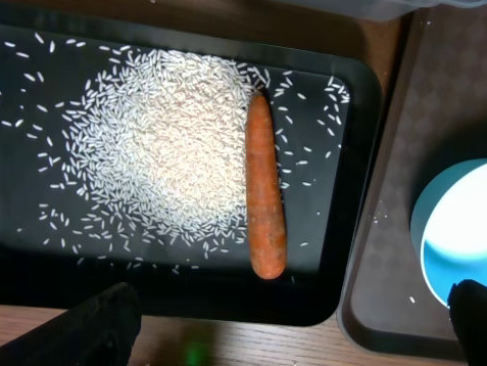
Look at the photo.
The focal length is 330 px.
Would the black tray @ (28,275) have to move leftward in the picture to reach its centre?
no
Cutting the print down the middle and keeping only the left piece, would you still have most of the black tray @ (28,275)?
yes
